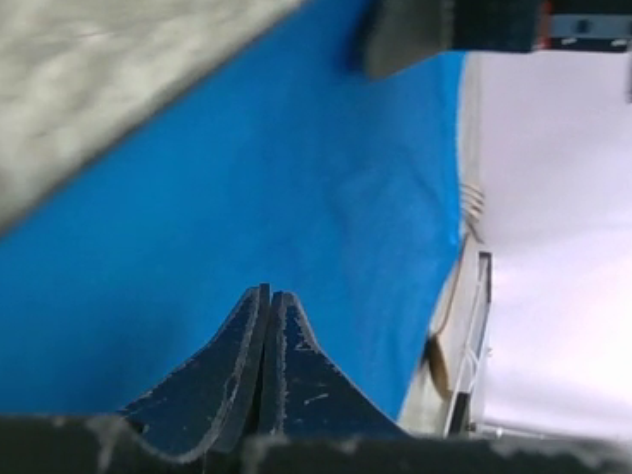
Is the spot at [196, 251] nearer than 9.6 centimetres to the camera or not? No
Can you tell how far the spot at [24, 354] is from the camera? The spot at [24, 354] lies at roughly 10.5 centimetres from the camera.
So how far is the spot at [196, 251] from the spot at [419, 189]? The Euclidean distance from the spot at [196, 251] to the spot at [419, 189] measures 23.5 centimetres.
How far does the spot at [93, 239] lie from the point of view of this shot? From the lens, the spot at [93, 239] is about 12.0 centimetres away.
